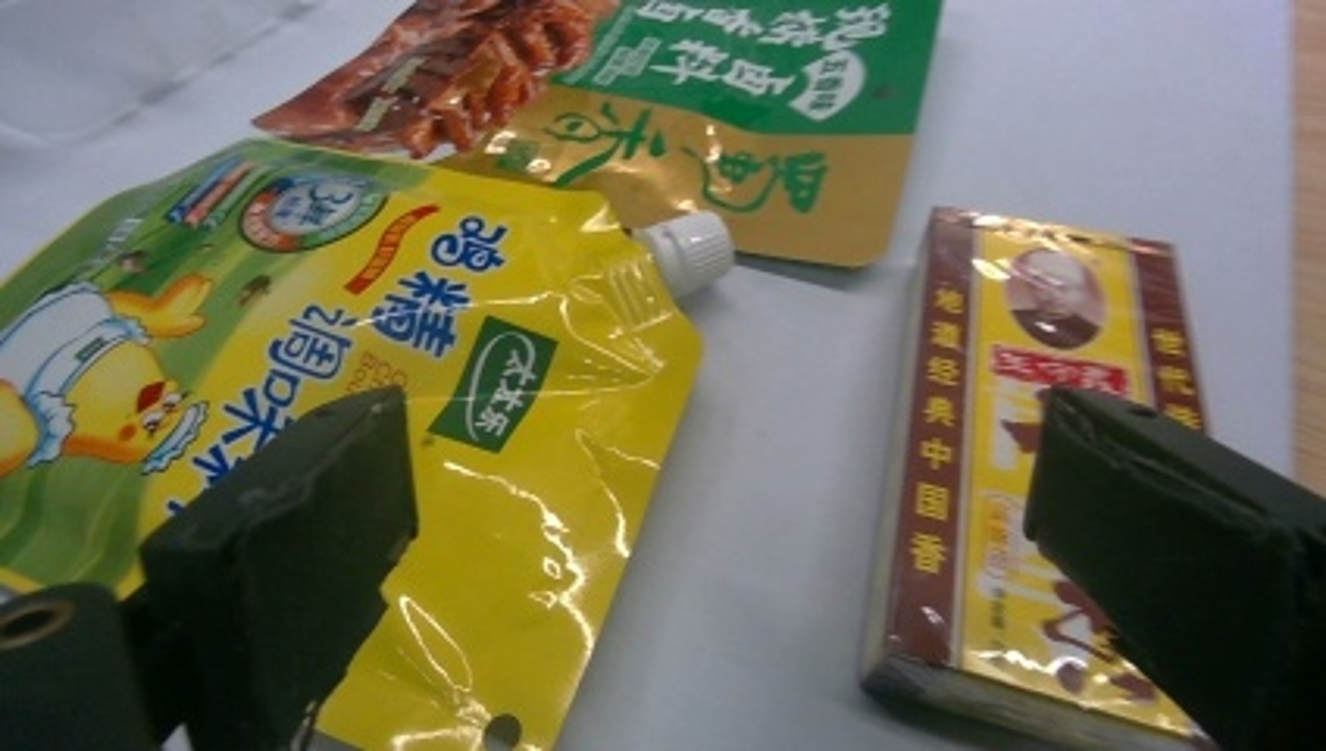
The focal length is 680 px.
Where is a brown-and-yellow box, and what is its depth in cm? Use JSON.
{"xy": [1046, 305], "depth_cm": 15.9}
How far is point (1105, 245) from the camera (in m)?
0.170
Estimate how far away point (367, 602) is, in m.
0.078
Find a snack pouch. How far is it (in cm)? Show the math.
Pixel: (723, 107)
Edges: (273, 132), (911, 132)
Apparent size = 911 - 273 = 638 px
True size ≈ 22.6 cm
Distance from the camera = focal length × true size / apparent size = 680 × 22.6 / 638 = 24.1 cm
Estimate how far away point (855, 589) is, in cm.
14.7
